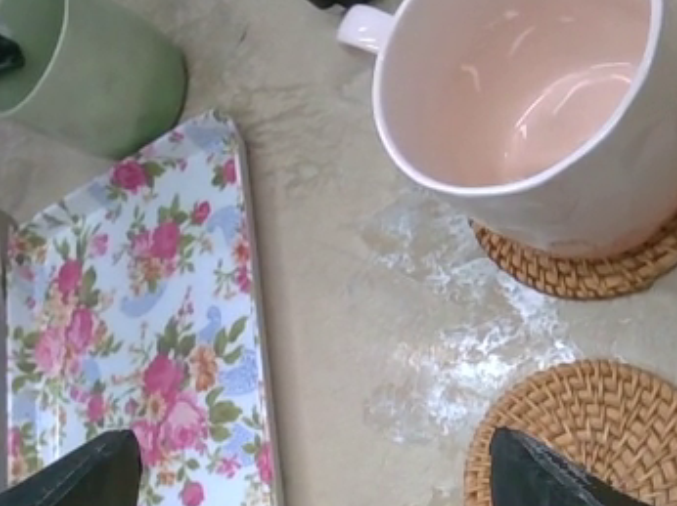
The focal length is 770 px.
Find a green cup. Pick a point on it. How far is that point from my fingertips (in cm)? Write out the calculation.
Where the fingertips would meet: pixel (309, 448), depth ≈ 14.9 cm
Green cup: pixel (98, 84), depth ≈ 40.9 cm
Ahead = object depth - fingertip depth = 40.9 - 14.9 = 26.0 cm
Right of the fingertips ≈ -11.5 cm
Down from the fingertips ≈ -16.3 cm
Total distance = sqrt(ahead^2 + right^2 + down^2) = sqrt(26.0^2 + (-11.5)^2 + (-16.3)^2) = 32.8 cm
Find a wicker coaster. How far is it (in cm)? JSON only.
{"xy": [625, 274], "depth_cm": 27.9}
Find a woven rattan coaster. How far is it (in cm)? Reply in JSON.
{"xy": [603, 413], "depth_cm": 27.7}
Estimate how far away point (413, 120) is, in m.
0.25
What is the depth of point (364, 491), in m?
0.34
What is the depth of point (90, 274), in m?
0.48
